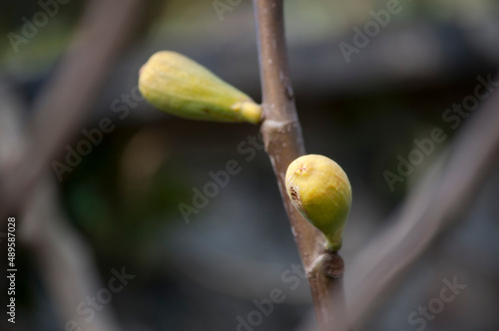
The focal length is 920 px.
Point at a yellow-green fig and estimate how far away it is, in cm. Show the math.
Pixel: (193, 91)
Edge pixels: (140, 70), (259, 117)
Size in the image = sqrt((259 - 140)^2 + (117 - 70)^2) = 128 px
Physical size: about 4.3 cm
Depth = focal length * physical size / size in the image = 920 * 4.3 / 128 = 30.9 cm
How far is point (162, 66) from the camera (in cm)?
31.0
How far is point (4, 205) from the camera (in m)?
0.434
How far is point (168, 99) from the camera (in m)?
0.308
